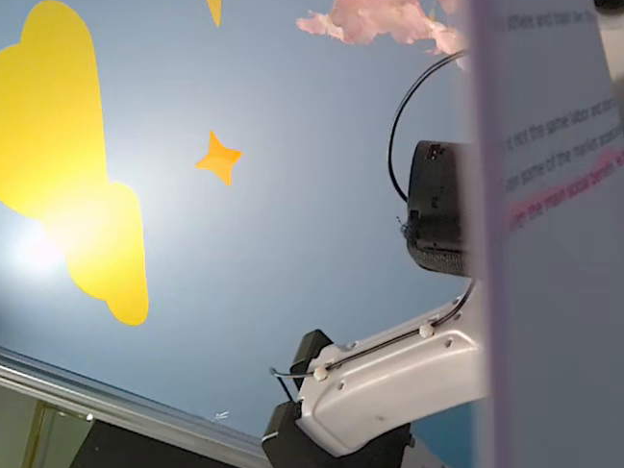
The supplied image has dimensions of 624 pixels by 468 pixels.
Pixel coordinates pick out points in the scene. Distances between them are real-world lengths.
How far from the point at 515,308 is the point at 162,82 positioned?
32.43 inches

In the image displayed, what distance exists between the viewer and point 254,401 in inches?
40.01

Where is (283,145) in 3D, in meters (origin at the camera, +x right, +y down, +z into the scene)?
(-0.027, -0.106, 0.854)

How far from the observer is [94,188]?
0.94m

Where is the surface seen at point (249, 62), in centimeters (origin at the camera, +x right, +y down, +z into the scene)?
(-6.6, -19.4, 82.6)

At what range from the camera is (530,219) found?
0.09 m

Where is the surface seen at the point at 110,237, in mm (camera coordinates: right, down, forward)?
(-250, 2, 964)

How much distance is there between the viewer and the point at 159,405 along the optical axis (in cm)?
105.8

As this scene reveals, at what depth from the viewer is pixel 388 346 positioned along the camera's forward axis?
1.552 ft

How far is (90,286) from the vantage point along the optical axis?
99.9 centimetres

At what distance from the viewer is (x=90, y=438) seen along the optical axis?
1.16m

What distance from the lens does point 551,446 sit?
8.8 cm

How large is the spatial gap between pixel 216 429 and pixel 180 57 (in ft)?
1.69

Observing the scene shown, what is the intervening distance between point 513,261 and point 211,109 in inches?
31.55

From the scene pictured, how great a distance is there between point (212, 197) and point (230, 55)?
17.6 cm

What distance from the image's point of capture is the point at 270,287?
93.6cm
